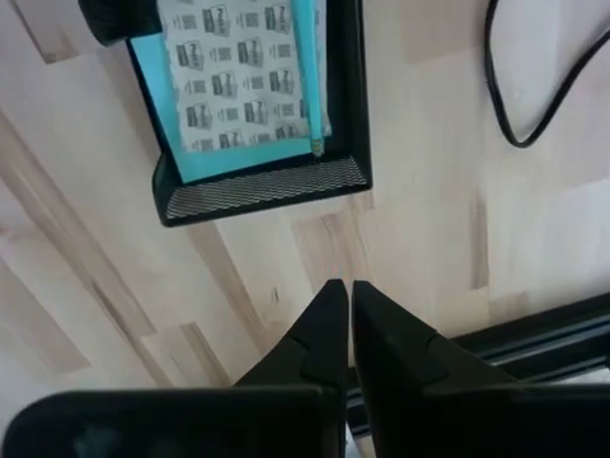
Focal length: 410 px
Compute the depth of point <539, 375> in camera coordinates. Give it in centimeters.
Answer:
36 cm
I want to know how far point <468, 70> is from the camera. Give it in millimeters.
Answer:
230 mm
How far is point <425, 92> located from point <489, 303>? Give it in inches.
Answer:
7 in
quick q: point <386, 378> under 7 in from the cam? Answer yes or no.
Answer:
yes
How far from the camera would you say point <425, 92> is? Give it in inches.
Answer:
9 in
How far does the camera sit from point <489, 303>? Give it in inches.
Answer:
13 in
